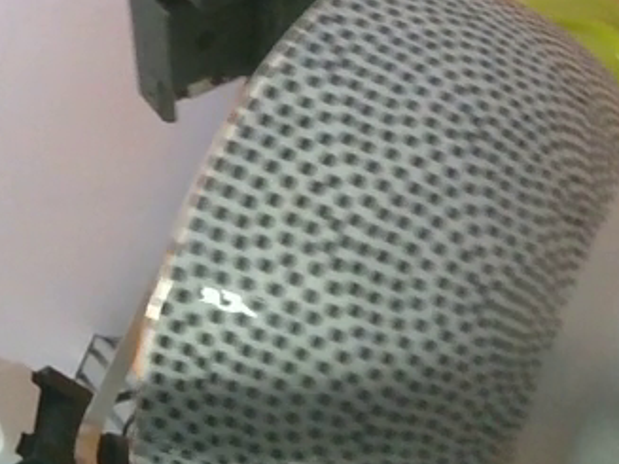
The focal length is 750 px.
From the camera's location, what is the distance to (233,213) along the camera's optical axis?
0.083 meters

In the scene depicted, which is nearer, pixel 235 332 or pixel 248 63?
pixel 235 332

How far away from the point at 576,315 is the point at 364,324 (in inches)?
1.18

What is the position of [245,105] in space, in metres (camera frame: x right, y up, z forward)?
(-0.007, 0.015, 0.085)

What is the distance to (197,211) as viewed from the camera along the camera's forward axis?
3.30 inches

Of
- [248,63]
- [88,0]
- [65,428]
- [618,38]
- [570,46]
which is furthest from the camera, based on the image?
[88,0]

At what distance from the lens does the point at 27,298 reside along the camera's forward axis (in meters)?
0.804

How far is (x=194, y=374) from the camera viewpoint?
86 millimetres

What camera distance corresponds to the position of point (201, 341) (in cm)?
8.5

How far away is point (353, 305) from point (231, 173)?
2.0 centimetres

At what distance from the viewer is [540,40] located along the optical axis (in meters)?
0.102

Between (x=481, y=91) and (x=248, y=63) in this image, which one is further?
(x=248, y=63)

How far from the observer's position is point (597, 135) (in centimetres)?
10.0

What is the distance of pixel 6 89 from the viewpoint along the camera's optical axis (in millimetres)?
754

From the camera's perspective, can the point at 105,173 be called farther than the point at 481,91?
Yes

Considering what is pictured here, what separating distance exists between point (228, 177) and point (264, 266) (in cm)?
1.1

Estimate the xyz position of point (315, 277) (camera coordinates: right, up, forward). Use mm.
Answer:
(1, -5, 83)

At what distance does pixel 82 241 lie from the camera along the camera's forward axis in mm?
821

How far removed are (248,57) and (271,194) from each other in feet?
0.393

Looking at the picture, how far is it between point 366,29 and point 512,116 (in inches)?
0.83

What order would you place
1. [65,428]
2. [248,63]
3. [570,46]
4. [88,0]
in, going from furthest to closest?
[88,0], [65,428], [248,63], [570,46]

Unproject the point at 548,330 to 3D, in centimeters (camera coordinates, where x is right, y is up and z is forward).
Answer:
(2.9, -1.2, 9.1)

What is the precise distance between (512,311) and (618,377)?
0.025m
